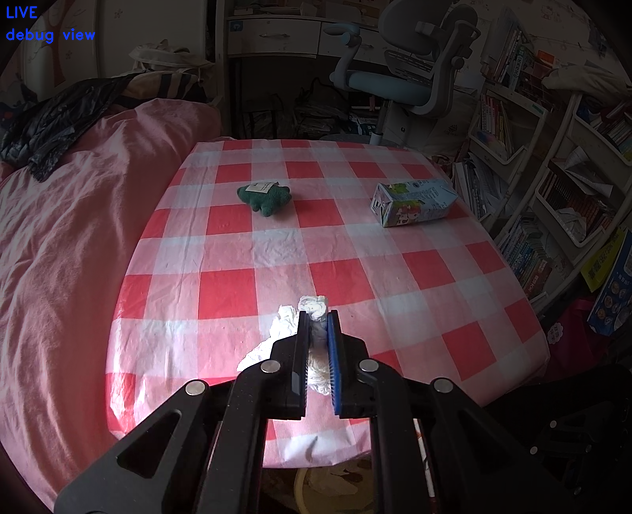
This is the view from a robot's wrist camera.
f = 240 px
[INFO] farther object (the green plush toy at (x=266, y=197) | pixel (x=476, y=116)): Pixel (x=476, y=116)
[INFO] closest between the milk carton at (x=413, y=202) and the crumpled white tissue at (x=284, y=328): The crumpled white tissue
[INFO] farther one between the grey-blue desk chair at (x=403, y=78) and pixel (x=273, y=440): The grey-blue desk chair at (x=403, y=78)
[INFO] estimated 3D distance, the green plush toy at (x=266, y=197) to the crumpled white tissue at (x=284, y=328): 19.1 cm
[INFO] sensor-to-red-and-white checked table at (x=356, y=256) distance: 26.7 cm
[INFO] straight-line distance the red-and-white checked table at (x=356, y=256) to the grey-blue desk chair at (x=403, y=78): 72.6 cm
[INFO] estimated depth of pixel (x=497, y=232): 76.3 cm
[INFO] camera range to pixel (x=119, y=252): 21.9 cm
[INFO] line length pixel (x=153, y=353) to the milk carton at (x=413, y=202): 33.0 cm
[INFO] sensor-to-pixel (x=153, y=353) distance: 16.3 cm
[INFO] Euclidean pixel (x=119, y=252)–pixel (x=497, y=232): 110.4 cm
